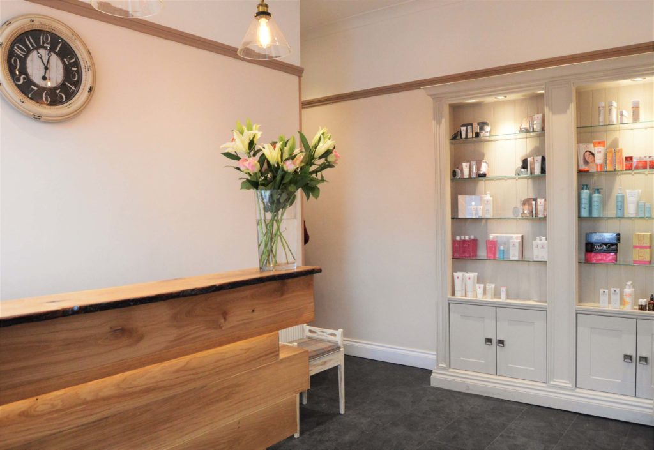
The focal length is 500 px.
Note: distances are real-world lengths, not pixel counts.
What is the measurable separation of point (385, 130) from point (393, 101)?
285 mm

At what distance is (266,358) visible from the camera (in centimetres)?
228

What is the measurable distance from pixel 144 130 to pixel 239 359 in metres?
1.73

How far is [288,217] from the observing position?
7.38ft

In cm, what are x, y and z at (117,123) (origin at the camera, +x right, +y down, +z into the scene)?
(-127, -61, 301)

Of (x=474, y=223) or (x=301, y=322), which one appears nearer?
(x=301, y=322)

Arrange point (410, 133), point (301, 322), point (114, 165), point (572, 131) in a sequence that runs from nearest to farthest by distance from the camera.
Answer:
point (301, 322)
point (114, 165)
point (572, 131)
point (410, 133)

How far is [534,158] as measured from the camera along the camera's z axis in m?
3.90

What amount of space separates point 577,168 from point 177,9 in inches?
121

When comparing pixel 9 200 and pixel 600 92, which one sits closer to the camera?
pixel 9 200

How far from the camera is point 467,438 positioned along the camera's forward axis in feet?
10.5

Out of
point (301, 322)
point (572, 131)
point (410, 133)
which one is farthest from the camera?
point (410, 133)

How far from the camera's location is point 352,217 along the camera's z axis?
5199mm

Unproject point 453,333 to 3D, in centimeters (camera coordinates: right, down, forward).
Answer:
(106, 90, 414)

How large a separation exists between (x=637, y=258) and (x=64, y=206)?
378 cm

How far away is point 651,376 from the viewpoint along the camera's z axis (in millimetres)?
3379

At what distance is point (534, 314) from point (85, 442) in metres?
3.22

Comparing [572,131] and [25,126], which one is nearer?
[25,126]

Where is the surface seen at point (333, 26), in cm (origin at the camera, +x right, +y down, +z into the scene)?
(6, -208, 521)

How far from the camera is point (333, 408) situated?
376 cm

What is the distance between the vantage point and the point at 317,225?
17.9ft

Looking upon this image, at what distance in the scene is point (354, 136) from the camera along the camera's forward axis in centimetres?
515

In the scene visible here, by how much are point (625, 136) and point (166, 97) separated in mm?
3293
